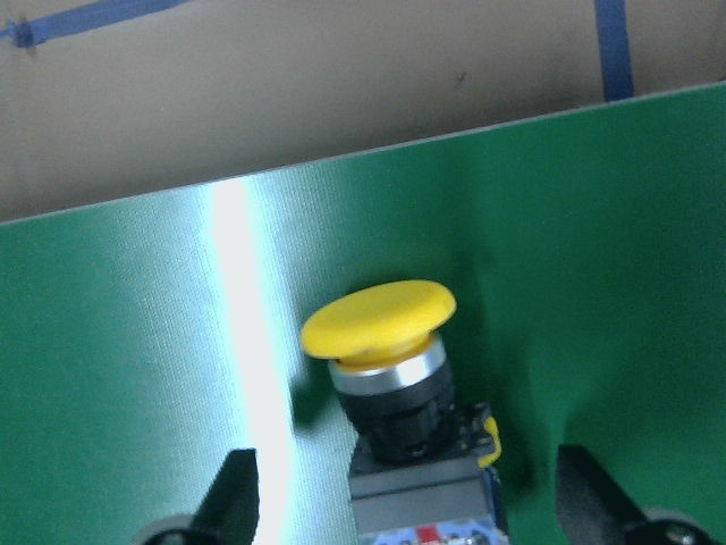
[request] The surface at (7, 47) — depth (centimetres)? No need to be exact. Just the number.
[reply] 23
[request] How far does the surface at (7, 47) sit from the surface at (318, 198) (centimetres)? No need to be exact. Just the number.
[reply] 18
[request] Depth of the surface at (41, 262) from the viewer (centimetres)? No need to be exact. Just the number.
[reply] 17
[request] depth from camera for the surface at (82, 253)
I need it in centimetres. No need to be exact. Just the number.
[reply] 16
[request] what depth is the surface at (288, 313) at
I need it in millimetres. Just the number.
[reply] 156
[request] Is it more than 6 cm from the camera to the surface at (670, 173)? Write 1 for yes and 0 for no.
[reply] 1
